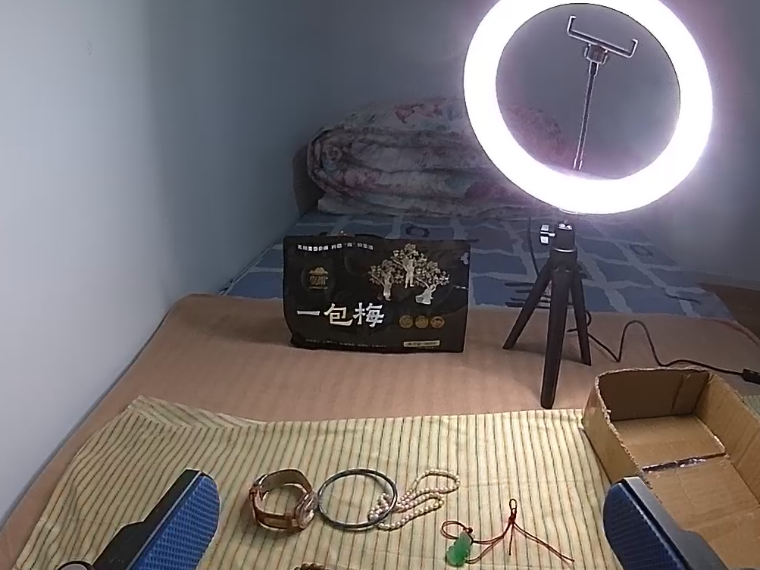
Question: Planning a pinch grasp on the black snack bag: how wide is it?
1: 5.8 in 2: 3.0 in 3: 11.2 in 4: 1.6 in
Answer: 1: 5.8 in

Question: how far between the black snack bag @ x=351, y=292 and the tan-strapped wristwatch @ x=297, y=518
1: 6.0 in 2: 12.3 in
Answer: 2: 12.3 in

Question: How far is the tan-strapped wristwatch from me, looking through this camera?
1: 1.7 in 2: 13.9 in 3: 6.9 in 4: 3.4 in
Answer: 2: 13.9 in

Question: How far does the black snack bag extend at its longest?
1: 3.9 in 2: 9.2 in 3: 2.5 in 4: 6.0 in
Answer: 2: 9.2 in

